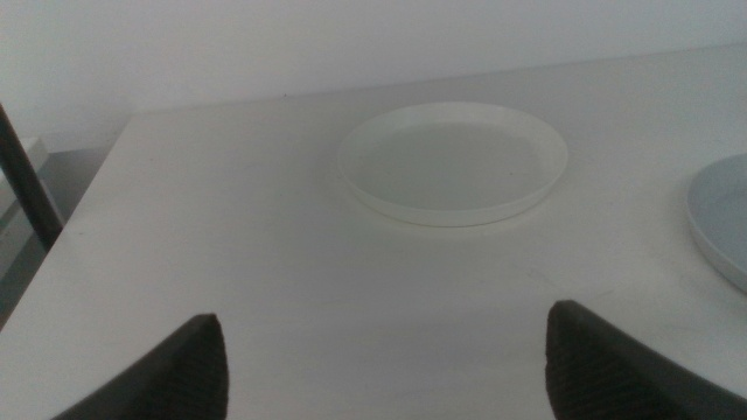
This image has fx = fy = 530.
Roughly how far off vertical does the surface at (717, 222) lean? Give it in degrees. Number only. 88
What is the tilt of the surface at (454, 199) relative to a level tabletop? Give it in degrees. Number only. 1
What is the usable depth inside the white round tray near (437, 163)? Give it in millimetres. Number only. 14
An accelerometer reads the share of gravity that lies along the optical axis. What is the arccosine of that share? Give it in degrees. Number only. 56
